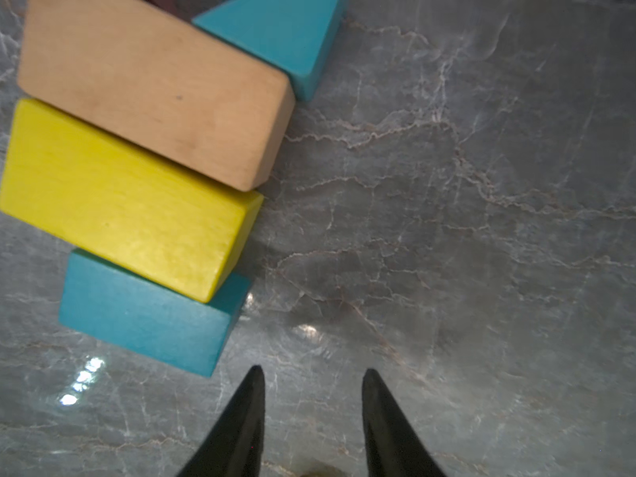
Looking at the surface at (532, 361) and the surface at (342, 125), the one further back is the surface at (532, 361).
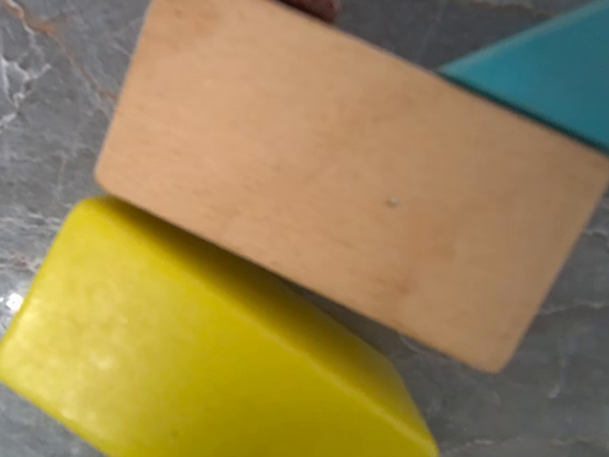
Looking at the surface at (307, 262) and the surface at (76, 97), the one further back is the surface at (76, 97).
